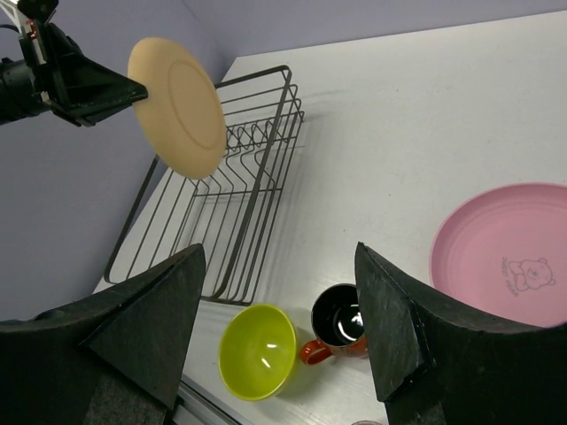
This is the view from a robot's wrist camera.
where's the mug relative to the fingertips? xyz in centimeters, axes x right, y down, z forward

(6.1, 10.9, 28.0)

